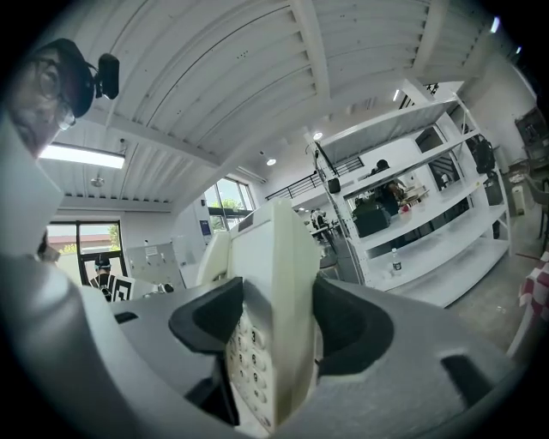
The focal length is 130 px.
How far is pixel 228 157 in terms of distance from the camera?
1939mm

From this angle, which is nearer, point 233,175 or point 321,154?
point 321,154

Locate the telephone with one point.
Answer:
(267,327)

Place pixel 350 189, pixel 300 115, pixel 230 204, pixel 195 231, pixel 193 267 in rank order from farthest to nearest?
pixel 230 204 → pixel 195 231 → pixel 193 267 → pixel 300 115 → pixel 350 189

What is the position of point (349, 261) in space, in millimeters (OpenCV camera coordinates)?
(1491, 913, 2313)

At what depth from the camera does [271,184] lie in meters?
7.576

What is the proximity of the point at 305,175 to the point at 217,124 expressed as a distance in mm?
5998

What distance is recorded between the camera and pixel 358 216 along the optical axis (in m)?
0.985

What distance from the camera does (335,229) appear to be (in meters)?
5.960

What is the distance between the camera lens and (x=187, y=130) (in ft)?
4.288

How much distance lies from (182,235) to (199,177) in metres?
1.615

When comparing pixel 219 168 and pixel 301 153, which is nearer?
pixel 219 168

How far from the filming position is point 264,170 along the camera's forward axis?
24.966ft

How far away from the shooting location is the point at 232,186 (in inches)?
241.75

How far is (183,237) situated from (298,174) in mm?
6183

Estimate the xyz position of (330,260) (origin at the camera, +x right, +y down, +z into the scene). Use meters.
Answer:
(0.791, 0.624, 1.712)

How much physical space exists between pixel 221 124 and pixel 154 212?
8.397ft

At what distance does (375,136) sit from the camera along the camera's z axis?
98.4cm
